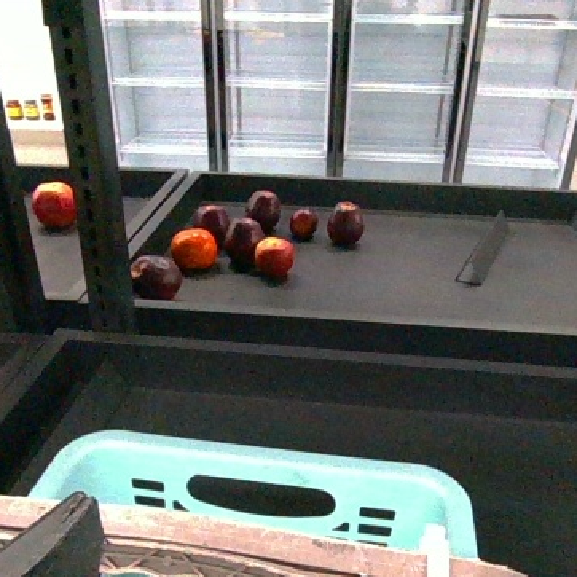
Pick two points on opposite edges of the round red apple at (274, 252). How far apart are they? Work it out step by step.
True size ≈ 7.5 cm
Edges: (274, 238), (274, 278)
Size in pixels = 278 − 238 = 40 px
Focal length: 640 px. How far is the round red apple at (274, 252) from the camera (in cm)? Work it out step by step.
Depth = focal length × true size ÷ size in pixels = 640 × 7.5 ÷ 40 = 120.0 cm
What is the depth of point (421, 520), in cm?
44.4
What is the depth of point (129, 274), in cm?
84.0
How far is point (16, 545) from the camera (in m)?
0.080
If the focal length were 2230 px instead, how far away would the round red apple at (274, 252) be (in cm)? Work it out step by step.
Depth = focal length × true size ÷ size in pixels = 2230 × 7.5 ÷ 40 = 418.1 cm
